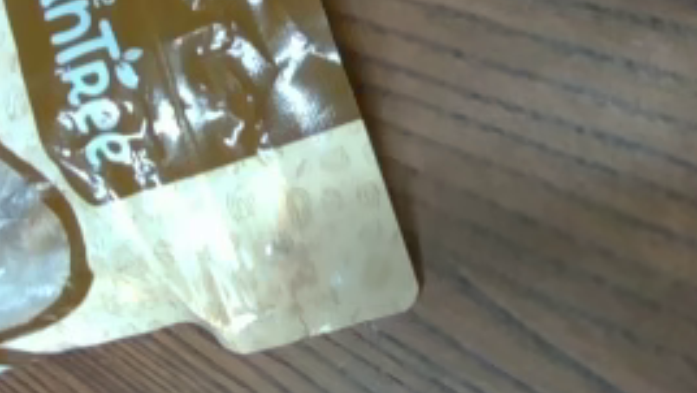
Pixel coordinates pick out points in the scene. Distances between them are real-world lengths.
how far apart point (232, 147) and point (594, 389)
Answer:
9.1 cm
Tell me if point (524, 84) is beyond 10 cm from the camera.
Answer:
yes
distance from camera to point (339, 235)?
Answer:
18.5 cm
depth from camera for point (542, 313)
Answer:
17.9 cm
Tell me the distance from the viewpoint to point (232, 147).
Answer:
17.9 cm
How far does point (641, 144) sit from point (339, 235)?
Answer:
6.6 cm
